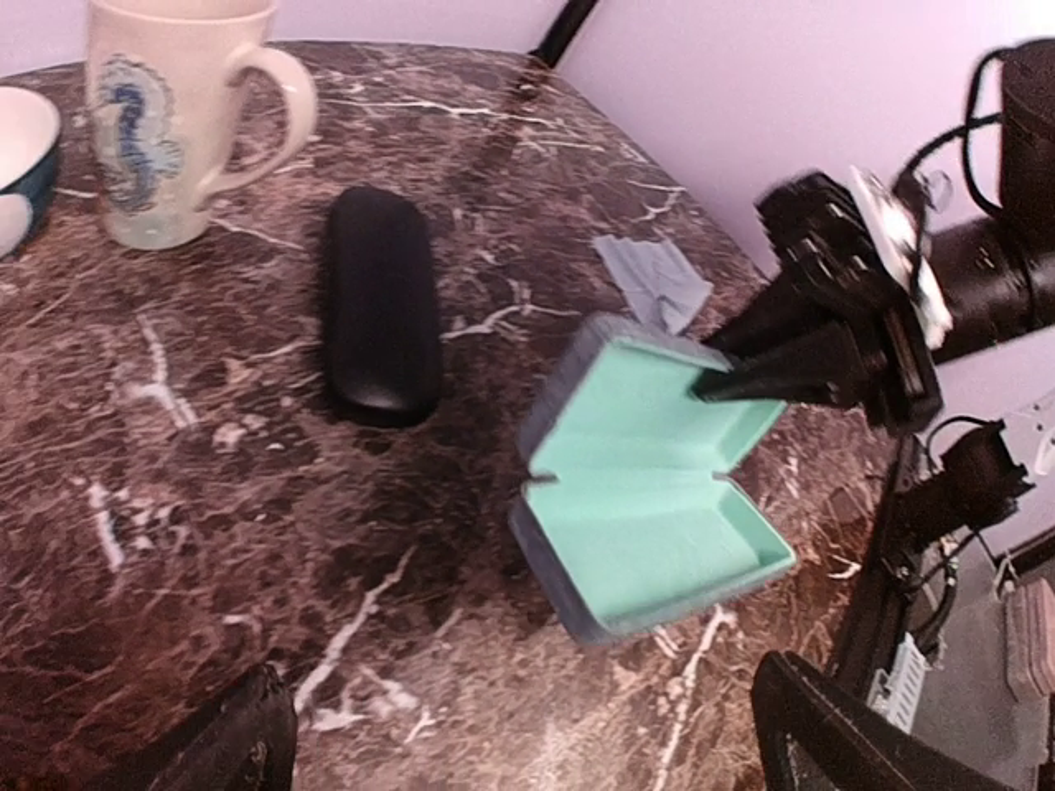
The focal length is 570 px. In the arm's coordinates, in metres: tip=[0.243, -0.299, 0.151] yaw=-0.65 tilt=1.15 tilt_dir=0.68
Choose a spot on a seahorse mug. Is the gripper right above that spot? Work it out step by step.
Seahorse mug: at (170, 61)
Spot straight below the gripper: (356, 732)
Gap right in the picture ≈ -0.150 m
Gap up in the picture ≈ 0.201 m
Picture right, in the arm's axes = (cos(yaw), sin(yaw)) = (cos(-0.65), sin(-0.65)) = (0.796, -0.605)
Picture up, in the arm's axes = (-sin(yaw), cos(yaw)) = (0.605, 0.796)
Move = gap right * picture right + gap up * picture up = -0.150 * (0.796, -0.605) + 0.201 * (0.605, 0.796) = (0.002, 0.251) m
Goal = tip + move = (0.243, -0.299) + (0.002, 0.251) = (0.245, -0.048) m
Distance to move = sqrt(0.002^2 + 0.251^2) = 0.251 m
Lined up (within 0.02 m)? 0.251 >= 0.02, so no
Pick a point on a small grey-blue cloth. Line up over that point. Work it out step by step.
Small grey-blue cloth: at (665, 292)
Spot straight below the gripper: (356, 732)
Gap right in the picture ≈ 0.213 m
Gap up in the picture ≈ 0.351 m
Picture right, in the arm's axes = (cos(yaw), sin(yaw)) = (cos(-0.65), sin(-0.65)) = (0.796, -0.605)
Picture up, in the arm's axes = (-sin(yaw), cos(yaw)) = (0.605, 0.796)
Move = gap right * picture right + gap up * picture up = 0.213 * (0.796, -0.605) + 0.351 * (0.605, 0.796) = (0.382, 0.151) m
Goal = tip + move = (0.243, -0.299) + (0.382, 0.151) = (0.625, -0.148) m
Distance to move = sqrt(0.382^2 + 0.151^2) = 0.411 m
Lined up to begin with (within 0.02 m)? 0.411 >= 0.02, so no
